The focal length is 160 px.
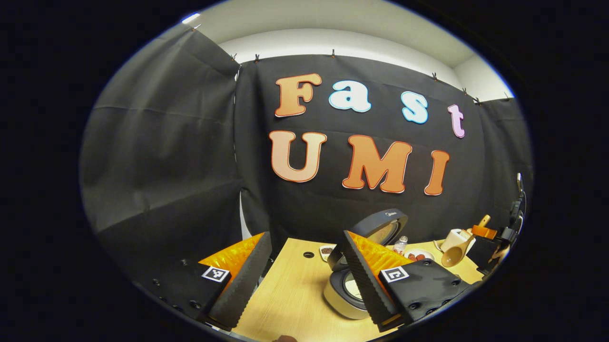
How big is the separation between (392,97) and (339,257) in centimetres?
89.5

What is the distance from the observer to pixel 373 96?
67.0 cm

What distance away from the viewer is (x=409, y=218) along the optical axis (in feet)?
2.31

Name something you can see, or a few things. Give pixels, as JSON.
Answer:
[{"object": "rice cooker", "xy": [342, 297]}]

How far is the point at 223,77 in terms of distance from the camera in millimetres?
657

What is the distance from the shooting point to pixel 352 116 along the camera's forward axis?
711mm

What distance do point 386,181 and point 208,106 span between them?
103.5cm

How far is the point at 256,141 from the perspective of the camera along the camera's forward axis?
876 millimetres

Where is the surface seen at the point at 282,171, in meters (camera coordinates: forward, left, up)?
(0.851, 0.120, 0.019)

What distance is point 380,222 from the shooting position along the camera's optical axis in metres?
0.26

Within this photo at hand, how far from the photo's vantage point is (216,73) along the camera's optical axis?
1.932 feet

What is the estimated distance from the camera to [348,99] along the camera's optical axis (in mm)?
704

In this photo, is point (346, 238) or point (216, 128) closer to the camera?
point (346, 238)

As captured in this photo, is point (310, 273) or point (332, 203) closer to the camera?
point (310, 273)

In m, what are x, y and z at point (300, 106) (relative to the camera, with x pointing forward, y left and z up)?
(0.762, 0.017, 0.426)

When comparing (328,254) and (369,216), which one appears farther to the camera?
(328,254)

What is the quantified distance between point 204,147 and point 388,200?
1.00 metres

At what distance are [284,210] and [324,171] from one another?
37.4 cm
